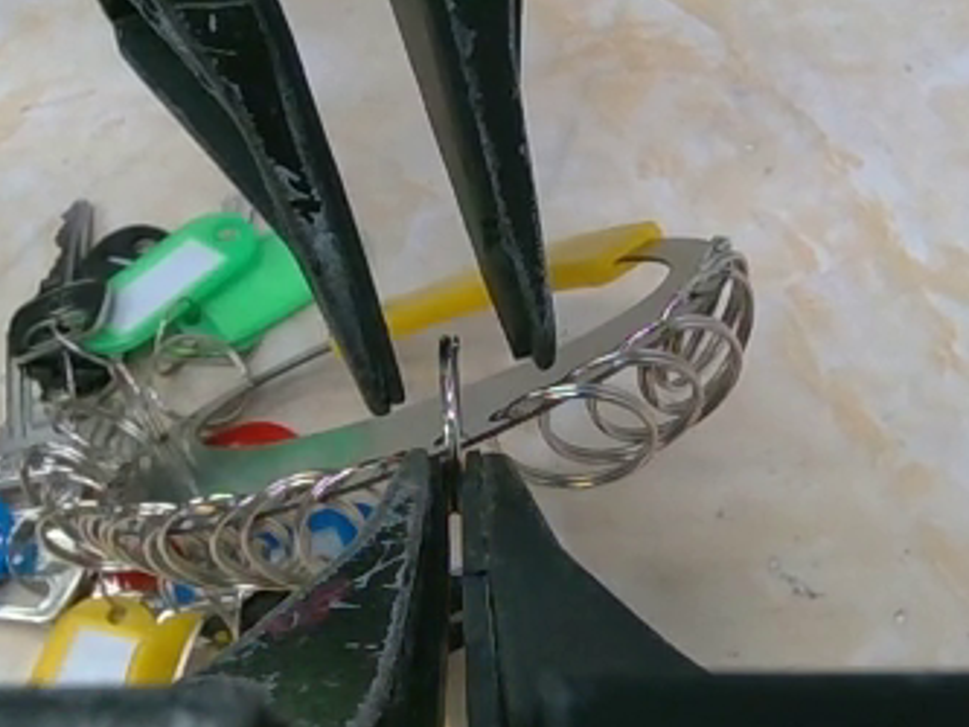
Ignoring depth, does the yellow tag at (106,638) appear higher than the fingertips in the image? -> no
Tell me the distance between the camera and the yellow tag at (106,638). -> 216 mm
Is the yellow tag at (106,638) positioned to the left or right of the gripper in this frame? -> left
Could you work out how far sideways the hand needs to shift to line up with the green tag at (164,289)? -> 72 mm left
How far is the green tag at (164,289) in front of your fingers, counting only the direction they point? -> 93 mm
